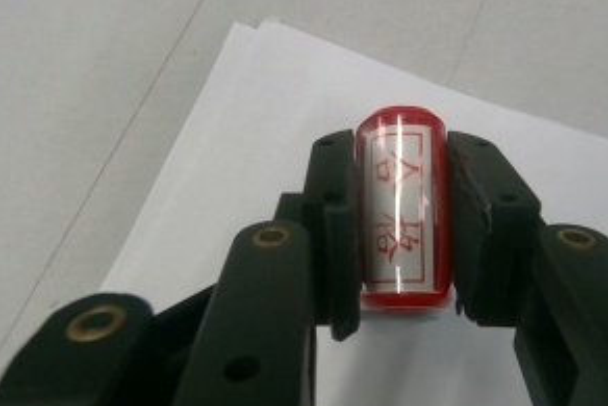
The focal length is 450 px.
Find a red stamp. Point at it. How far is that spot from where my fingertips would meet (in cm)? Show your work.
Where the fingertips would meet: pixel (388, 195), depth ~ 10.8 cm
Red stamp: pixel (400, 215), depth ~ 10.4 cm
Ahead = object depth - fingertip depth = 10.4 - 10.8 = -0.4 cm
Right of the fingertips ~ 0.3 cm
Down from the fingertips ~ 0.5 cm
Distance = sqrt(ahead**2 + right**2 + down**2) = sqrt((-0.4)**2 + 0.3**2 + 0.5**2) = 0.7 cm
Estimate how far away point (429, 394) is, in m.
0.125
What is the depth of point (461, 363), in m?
0.126
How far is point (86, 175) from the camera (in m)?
0.144
